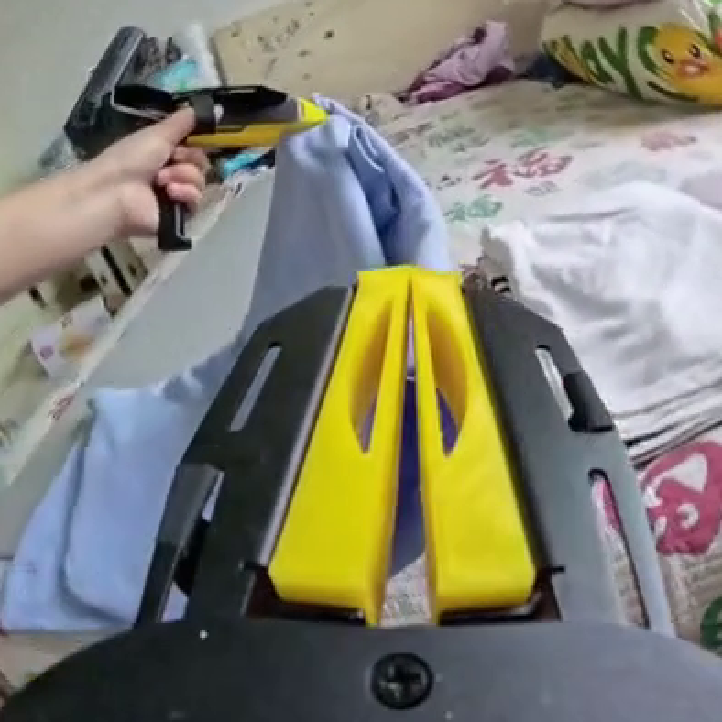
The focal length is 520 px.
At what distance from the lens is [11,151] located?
3.048 metres

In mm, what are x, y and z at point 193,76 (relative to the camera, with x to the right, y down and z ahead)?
(-996, -1583, 2603)

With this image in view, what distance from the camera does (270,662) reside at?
0.173ft

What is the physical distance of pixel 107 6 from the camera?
2.612m

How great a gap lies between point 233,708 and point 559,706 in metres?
0.034

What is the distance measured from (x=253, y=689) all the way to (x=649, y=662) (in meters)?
0.043

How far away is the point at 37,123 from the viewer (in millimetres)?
3007

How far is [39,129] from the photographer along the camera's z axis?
3024 mm

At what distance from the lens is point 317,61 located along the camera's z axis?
2.707 m

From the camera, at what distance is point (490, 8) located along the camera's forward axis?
246.6 centimetres

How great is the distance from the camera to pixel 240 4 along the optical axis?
2606mm

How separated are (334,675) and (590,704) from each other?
2.7 cm

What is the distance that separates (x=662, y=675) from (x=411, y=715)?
0.090 feet

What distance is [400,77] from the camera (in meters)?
2.702

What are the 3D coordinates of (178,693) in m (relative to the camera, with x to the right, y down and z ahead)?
(-0.021, 0.037, 0.050)

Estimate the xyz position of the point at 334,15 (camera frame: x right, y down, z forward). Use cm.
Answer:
(-19.5, -197.8, 258.4)
